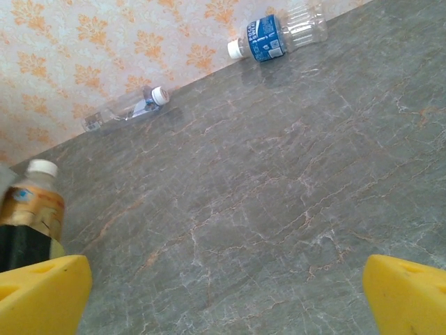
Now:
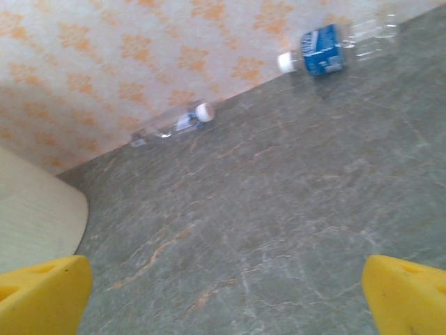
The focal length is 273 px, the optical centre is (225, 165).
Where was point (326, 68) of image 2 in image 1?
[269, 51]
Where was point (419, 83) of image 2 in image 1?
[343, 61]
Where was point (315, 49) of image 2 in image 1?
[258, 34]
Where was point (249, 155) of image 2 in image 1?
[200, 130]
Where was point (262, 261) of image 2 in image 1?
[210, 216]
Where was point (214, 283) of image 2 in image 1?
[164, 242]
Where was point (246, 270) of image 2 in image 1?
[194, 226]
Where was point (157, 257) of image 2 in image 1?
[107, 230]
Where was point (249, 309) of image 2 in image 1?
[197, 259]
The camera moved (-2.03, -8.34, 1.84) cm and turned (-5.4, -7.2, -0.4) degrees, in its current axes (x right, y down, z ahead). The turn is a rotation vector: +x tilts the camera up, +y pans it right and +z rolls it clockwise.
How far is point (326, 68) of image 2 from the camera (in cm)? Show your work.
Same point in image 1: (269, 51)
Lens distortion: small
Without the rotation = (269, 51) rotated by (5.4, 7.2, 0.4) degrees = (309, 16)
Shift in y = 16 − 68 = -52 px
Pixels from centre = 16 − 165 = -149 px
Depth = (focal length × move down − pixels from centre × move ahead) ÷ shift = (273 × (-8.34) − (-149) × 1.84) ÷ (-52) = (-2276.82 − (-274.16)) ÷ (-52) = -2002.66 ÷ (-52) = 38.5 cm
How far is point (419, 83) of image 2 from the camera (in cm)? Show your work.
Same point in image 1: (343, 61)
Lens distortion: small
Without the rotation = (343, 61) rotated by (5.4, 7.2, 0.4) degrees = (394, 23)
Shift in y = 23 − 83 = -60 px
Pixels from centre = 23 − 165 = -142 px
Depth = (focal length × move down − pixels from centre × move ahead) ÷ shift = (273 × (-8.34) − (-142) × 1.84) ÷ (-60) = (-2276.82 − (-261.28)) ÷ (-60) = -2015.54 ÷ (-60) = 33.6 cm
